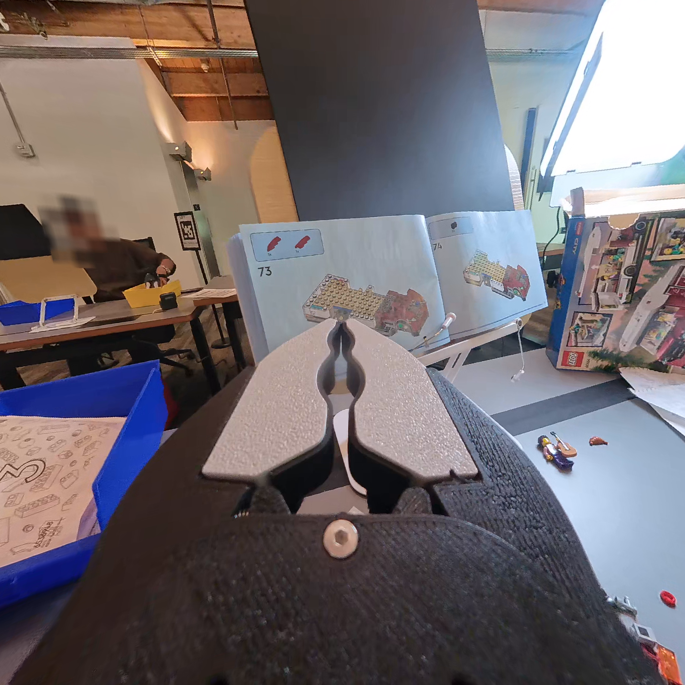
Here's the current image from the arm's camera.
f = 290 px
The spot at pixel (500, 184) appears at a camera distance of 0.34 metres.
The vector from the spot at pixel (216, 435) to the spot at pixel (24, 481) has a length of 0.41 metres.
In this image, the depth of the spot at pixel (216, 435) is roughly 0.07 metres.
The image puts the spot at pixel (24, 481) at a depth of 0.31 metres.
